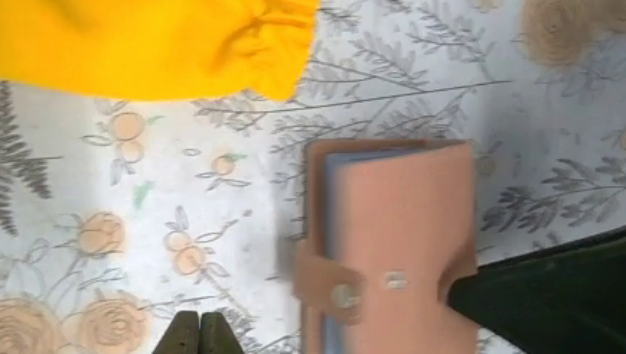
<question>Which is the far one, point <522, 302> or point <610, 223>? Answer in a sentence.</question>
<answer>In terms of distance to the camera, between point <522, 302> and point <610, 223> the larger belongs to point <610, 223>.</answer>
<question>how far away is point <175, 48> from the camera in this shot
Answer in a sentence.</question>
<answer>From the viewpoint of this photo, point <175, 48> is 22.0 cm away.</answer>
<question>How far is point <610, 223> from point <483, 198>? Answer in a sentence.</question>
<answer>The Euclidean distance from point <610, 223> to point <483, 198> measures 8.4 cm.</answer>
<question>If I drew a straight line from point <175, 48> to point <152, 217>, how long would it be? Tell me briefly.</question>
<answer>Straight-line distance, point <175, 48> to point <152, 217>: 6.9 cm.</answer>
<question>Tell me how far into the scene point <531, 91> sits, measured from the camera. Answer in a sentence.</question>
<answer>Along the camera's viewing axis, point <531, 91> is 32.3 cm out.</answer>
